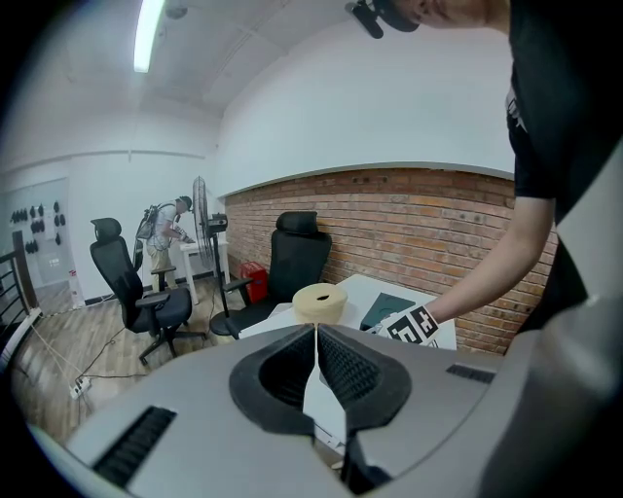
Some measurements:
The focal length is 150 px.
> What distance separates the spot at pixel (198, 276) from the camera?
218.5 cm.
> Depth reading at the spot at pixel (417, 163)?
59.2 cm.
> Could you check which is nearer to the camera, the spot at pixel (191, 217) or the spot at pixel (334, 204)?
The spot at pixel (334, 204).
> Which is the far one, the spot at pixel (297, 219) or the spot at pixel (237, 138)?
The spot at pixel (237, 138).
